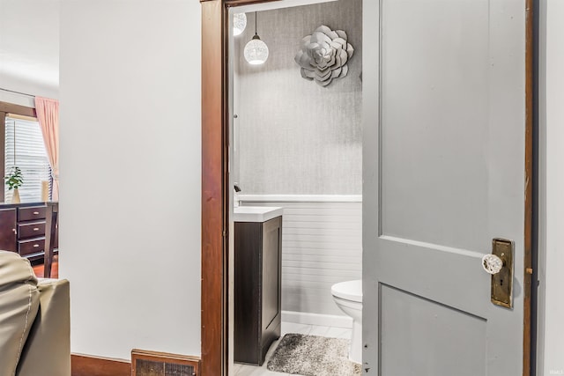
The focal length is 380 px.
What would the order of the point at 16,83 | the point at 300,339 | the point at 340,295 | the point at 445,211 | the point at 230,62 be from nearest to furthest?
1. the point at 445,211
2. the point at 230,62
3. the point at 340,295
4. the point at 300,339
5. the point at 16,83

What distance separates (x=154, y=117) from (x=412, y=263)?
4.51ft

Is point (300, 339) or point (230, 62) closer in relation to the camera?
point (230, 62)

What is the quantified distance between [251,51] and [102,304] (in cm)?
185

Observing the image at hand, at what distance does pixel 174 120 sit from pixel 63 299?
3.52 ft

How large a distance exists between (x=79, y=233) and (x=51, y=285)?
112 centimetres

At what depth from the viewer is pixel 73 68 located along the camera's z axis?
2014mm

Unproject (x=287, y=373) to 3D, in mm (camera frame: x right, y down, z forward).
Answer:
(32, 1053, 2176)

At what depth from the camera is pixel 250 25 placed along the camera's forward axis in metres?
3.04

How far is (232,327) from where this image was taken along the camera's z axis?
1.89 metres

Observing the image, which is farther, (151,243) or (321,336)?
(321,336)

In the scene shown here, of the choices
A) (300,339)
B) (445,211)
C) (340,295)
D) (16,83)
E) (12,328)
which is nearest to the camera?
(12,328)

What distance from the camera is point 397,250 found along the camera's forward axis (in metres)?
1.29

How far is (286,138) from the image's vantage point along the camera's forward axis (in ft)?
9.78

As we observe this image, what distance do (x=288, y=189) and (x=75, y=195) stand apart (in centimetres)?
150

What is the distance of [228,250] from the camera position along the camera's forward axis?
1.85 m

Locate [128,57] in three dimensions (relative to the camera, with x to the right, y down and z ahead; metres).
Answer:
(-0.77, -0.66, 1.93)

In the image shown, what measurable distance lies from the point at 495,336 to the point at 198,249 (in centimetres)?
129

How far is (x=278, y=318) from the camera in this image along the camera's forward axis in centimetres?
271

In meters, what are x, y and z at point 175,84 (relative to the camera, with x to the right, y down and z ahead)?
(-0.52, -0.51, 1.87)

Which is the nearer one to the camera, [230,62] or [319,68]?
[230,62]

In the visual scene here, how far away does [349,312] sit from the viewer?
2260mm

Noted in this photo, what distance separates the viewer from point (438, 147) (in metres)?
1.16
